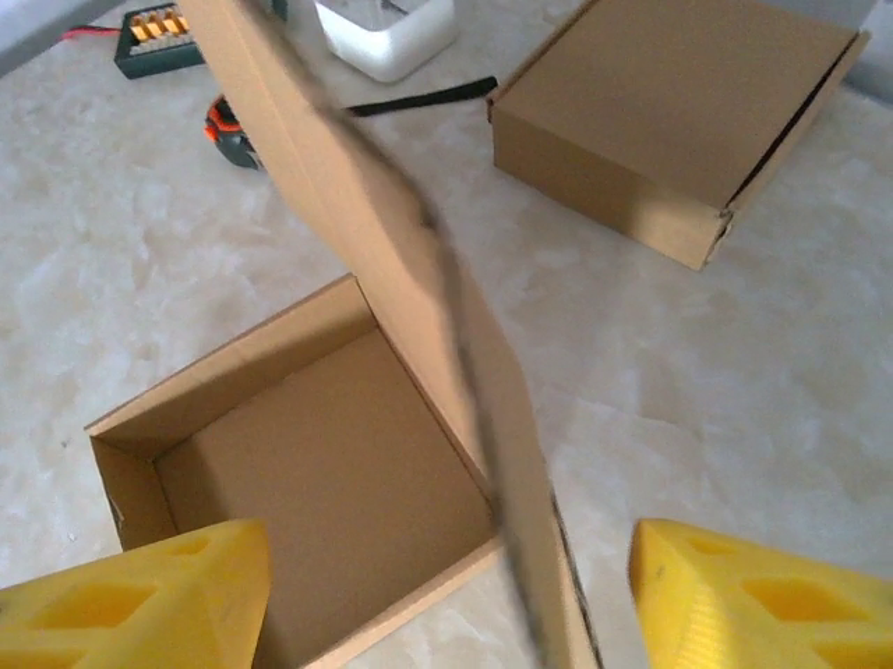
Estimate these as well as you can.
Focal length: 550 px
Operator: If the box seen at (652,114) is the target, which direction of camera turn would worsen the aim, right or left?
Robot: left
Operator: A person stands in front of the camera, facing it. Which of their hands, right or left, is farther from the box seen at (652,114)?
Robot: right
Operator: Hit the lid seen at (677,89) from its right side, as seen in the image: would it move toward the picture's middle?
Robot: yes
